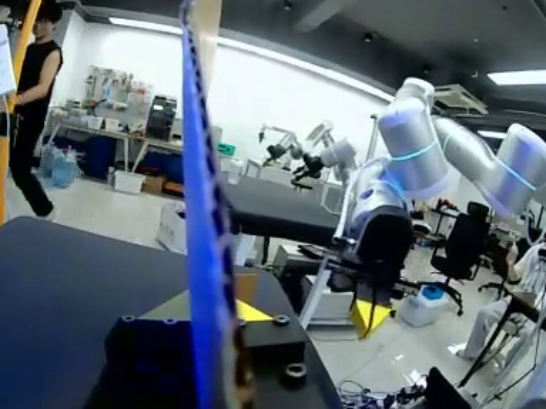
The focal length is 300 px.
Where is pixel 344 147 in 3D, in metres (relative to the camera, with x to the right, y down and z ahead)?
(0.369, -0.280, 1.483)

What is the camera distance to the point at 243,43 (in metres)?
4.349

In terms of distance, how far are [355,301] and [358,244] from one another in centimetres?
9.2

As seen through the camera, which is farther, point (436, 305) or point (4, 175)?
point (436, 305)

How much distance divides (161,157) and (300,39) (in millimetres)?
2903

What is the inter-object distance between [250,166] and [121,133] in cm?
198.1

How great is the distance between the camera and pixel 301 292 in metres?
1.955

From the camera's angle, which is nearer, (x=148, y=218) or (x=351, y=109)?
(x=148, y=218)

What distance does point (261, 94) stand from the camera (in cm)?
464.8

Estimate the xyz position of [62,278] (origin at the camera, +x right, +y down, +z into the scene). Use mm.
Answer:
(-361, 141, 423)

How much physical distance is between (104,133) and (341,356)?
4.044 metres

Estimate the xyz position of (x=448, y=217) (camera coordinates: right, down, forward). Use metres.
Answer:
(3.580, 0.317, 5.341)

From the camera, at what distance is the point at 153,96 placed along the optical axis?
4264 mm

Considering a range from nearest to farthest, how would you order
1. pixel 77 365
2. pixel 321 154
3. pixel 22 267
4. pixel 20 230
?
pixel 77 365 < pixel 22 267 < pixel 20 230 < pixel 321 154

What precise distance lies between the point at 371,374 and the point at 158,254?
1533 mm

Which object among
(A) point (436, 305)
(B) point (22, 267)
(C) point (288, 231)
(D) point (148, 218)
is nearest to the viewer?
(B) point (22, 267)

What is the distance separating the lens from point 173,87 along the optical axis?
4.347m

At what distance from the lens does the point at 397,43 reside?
431.6 cm

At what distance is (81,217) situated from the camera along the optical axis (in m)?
2.466

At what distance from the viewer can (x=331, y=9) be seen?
324.0 centimetres

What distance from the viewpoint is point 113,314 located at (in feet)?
1.306

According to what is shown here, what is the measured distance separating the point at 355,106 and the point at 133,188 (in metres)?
3.984
